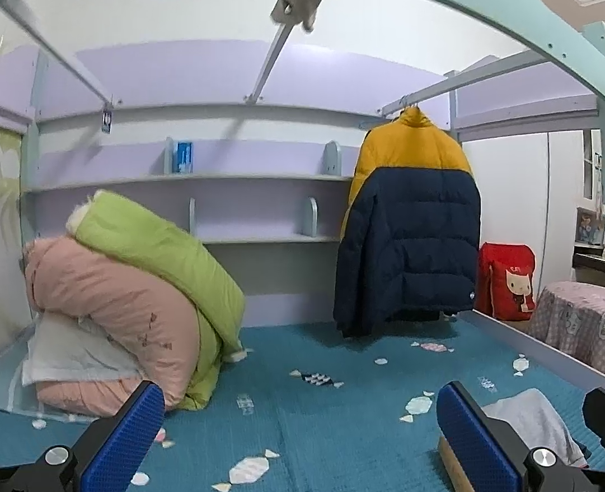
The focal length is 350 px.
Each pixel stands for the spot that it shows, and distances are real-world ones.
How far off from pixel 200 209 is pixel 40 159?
74.6 cm

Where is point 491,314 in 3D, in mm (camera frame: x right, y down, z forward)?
(984, 331, 1577)

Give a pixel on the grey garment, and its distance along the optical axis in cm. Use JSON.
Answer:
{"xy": [532, 421], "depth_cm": 51.0}

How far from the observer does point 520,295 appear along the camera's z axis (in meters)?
1.52

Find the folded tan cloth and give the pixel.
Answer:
(462, 486)

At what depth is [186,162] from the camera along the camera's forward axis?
3.908 feet

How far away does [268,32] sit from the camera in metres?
1.24

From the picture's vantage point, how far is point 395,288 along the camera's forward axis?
3.883 feet

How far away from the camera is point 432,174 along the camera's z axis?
1.17 m

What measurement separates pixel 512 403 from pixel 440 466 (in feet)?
0.67

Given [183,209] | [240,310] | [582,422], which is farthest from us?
[183,209]

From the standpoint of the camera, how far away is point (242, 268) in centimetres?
137.1

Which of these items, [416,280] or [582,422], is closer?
[582,422]

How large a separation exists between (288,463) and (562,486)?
0.69 meters

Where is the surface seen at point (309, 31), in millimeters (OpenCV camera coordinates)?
(12, -397, 546)

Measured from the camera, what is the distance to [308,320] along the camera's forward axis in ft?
4.79

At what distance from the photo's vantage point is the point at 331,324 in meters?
1.44

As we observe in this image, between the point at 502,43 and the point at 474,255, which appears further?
the point at 502,43

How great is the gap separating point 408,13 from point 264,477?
1.93 metres
